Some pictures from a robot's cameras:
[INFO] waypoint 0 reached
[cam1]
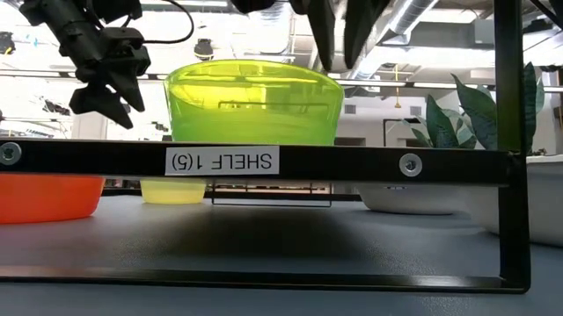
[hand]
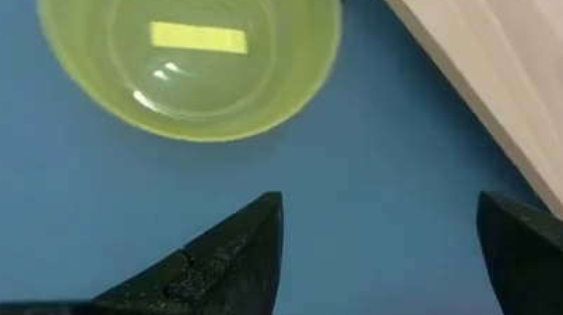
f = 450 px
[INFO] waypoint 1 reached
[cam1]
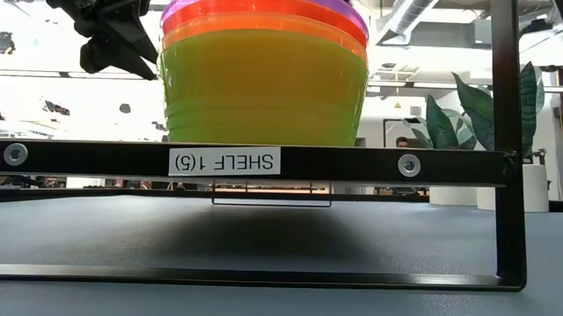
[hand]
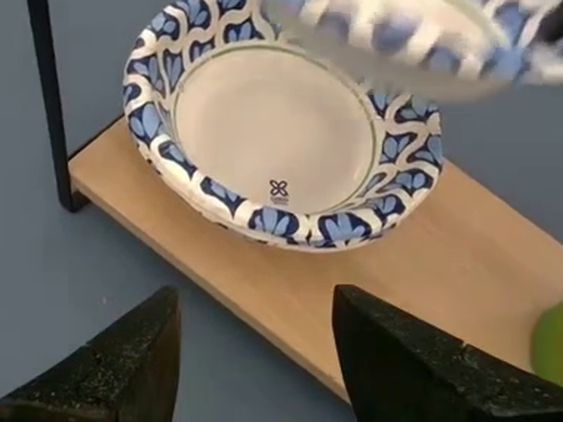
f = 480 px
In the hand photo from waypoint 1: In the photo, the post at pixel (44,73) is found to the left of the gripper.
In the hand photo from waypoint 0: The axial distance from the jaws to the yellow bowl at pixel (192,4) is 14 centimetres.
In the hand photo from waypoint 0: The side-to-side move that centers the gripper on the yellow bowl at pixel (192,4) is 9 centimetres left.
